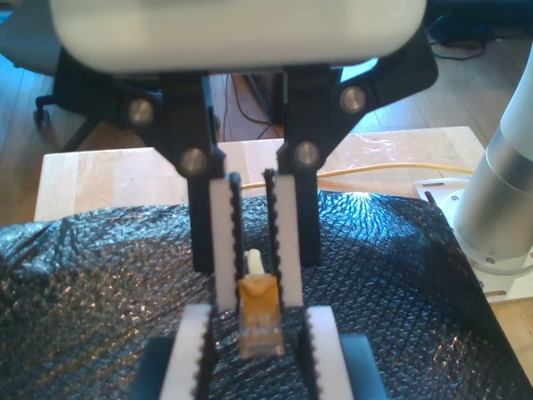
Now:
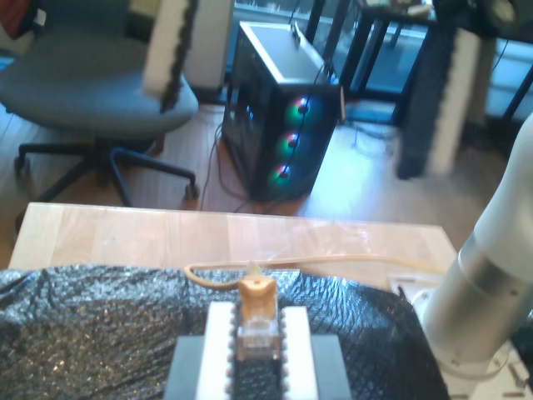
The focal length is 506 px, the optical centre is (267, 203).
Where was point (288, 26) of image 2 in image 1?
out of view
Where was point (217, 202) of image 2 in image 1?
[239, 130]
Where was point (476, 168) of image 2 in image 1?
[507, 58]
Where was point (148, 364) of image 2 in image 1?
[177, 297]
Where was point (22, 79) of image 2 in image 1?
[22, 30]
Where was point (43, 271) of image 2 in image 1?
[64, 219]
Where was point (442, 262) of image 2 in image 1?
[470, 162]
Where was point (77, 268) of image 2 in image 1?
[96, 213]
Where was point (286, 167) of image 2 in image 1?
hidden
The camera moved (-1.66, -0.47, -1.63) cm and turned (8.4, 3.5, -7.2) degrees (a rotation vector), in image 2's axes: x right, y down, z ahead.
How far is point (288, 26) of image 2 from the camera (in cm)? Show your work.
Same point in image 1: out of view, so can't triangulate
Depth by eye ≈ 199.6 cm
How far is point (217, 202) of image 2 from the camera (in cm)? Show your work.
Same point in image 1: (239, 130)
Lens distortion: small
Without the rotation = (239, 130) rotated by (-8.4, -3.5, 7.2) degrees = (213, 200)
Parallax in x = 213 - 217 = -4 px, too small to triangulate
Depth by eye ≈ 191.6 cm
